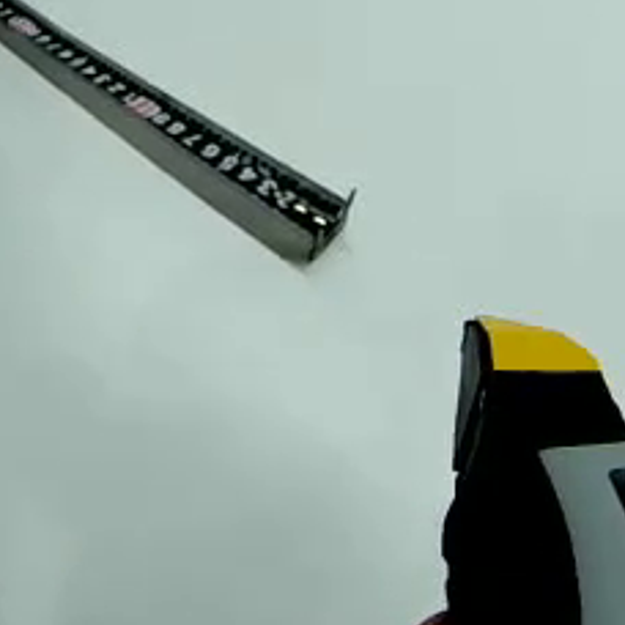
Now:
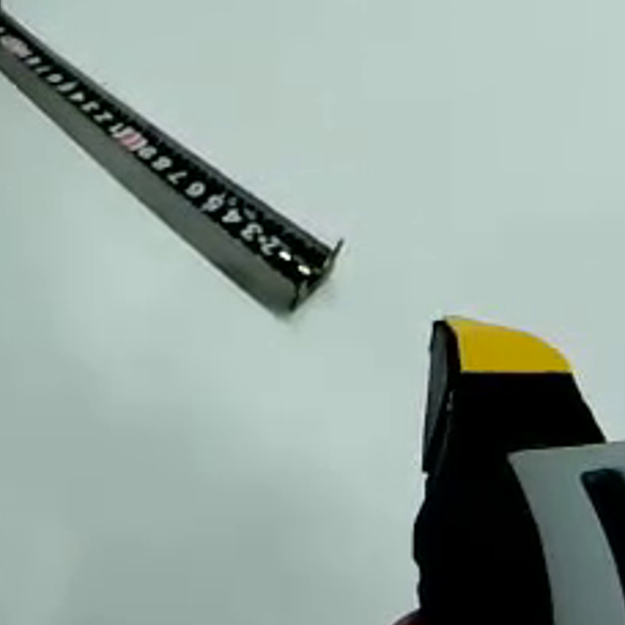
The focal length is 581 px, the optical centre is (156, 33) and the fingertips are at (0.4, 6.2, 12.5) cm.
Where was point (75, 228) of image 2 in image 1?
[83, 205]
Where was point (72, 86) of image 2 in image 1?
[83, 61]
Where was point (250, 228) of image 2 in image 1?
[266, 185]
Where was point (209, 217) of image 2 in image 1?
[225, 176]
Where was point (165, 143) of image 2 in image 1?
[179, 109]
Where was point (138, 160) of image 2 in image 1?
[152, 126]
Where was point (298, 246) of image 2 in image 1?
[313, 199]
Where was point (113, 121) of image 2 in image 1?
[127, 92]
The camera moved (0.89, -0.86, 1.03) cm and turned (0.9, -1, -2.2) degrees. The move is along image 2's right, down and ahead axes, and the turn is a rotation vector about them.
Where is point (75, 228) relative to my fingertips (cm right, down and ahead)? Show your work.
In image 1: (83, 205)
Lens distortion: too large to triangulate
Depth ≈ 22.5 cm
Right of the camera ≈ -3.3 cm
Down from the camera ≈ 7.9 cm
From the fingertips = (right, down, depth) - fingertips = (-3.3, 7.9, 22.5) - (0.4, 6.2, 12.5) = (-3.7, 1.7, 10.0) cm
Is that point where the fingertips would close? no
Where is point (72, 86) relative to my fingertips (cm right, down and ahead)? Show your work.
In image 1: (83, 61)
Lens distortion: small
Corrected for the turn = (83, 61) rotated by (-0.9, 1, 2.2) degrees = (92, 67)
Shift in x = 92 - 72 = 20 px
Pixels from centre = 92 - 156 = -64 px
Depth = (focal length · move right - pixels from centre · move ahead) / shift = (581 · 0.89 - (-64) · 1.03) / 20 = (517.09 - (-65.92)) / 20 = 583.01 / 20 = 29.2 cm
Right of the camera = (x - centre x) · depth / focal length = (72 - 156) · 29.2 / 581 = -4.2 cm
Down from the camera = (y - centre y) · depth / focal length = (86 - 33) · 29.2 / 581 = 2.7 cm
From the fingertips = (right, down, depth) - fingertips = (-4.2, 2.7, 29.2) - (0.4, 6.2, 12.5) = (-4.6, -3.5, 16.7) cm
Is that point where the fingertips would close? no
